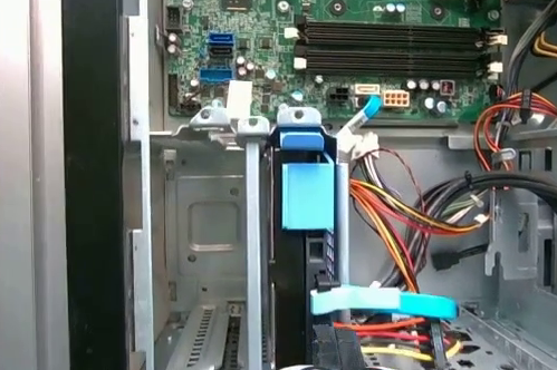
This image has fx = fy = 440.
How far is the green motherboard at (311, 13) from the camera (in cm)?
32.0
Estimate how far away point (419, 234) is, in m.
0.278
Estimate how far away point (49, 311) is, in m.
0.316
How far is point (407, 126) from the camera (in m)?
0.337
